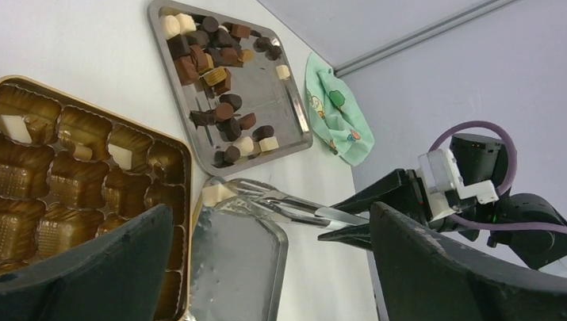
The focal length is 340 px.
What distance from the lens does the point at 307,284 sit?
584 millimetres

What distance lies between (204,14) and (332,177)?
440 mm

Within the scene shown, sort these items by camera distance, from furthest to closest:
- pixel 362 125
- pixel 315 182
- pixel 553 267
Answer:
pixel 362 125
pixel 315 182
pixel 553 267

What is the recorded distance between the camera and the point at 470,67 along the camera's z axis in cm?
86.6

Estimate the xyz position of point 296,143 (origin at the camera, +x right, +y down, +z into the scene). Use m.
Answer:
(0.026, -0.035, 0.686)

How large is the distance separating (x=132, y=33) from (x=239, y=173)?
234mm

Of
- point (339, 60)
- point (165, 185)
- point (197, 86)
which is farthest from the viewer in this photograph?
point (339, 60)

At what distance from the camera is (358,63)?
102.5 cm

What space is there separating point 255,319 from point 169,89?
32.4 cm

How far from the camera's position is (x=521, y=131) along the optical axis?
2.560 feet

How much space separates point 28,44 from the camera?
0.31 meters

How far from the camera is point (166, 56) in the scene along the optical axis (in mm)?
440

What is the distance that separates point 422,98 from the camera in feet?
3.01

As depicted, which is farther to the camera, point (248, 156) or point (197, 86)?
point (248, 156)

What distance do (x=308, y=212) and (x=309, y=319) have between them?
10.66 inches

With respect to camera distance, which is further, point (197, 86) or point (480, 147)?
point (197, 86)

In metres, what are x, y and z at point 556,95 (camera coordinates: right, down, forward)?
(0.594, -0.141, 0.757)

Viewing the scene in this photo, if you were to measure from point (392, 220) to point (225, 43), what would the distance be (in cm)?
48.8

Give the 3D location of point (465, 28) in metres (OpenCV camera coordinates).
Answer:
(0.468, -0.340, 0.890)

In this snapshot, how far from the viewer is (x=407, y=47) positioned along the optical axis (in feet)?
3.16

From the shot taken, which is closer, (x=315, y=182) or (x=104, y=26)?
(x=104, y=26)

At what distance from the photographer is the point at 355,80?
104.1cm
